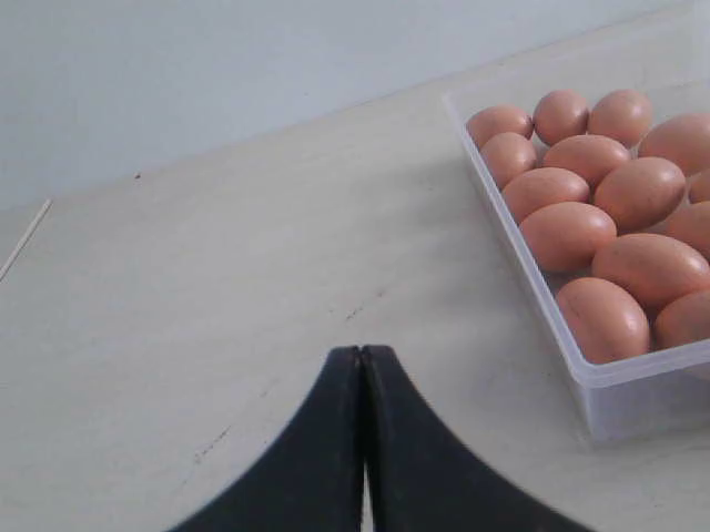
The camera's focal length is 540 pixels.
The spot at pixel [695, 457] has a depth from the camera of 24.6 cm.
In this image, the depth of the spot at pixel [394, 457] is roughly 7.5 cm.
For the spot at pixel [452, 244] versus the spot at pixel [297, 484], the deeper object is the spot at pixel [452, 244].
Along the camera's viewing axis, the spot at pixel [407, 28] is 61.6 cm out.
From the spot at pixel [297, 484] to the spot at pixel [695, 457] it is 24.8 cm.
